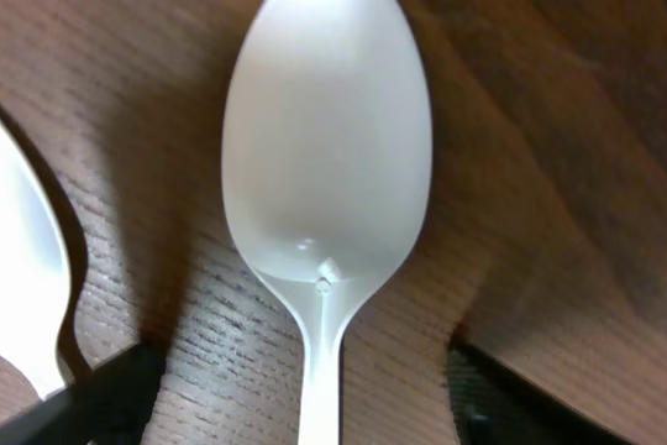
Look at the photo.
Compute the depth of the white spoon at column 326, row 162 in camera coordinates. Use centimetres.

7.4 centimeters

To center the white spoon at column 326, row 162 on the gripper's axis, what sideways and vertical motion is required? Use centimetres.

0.6 centimeters right / 5.0 centimeters up

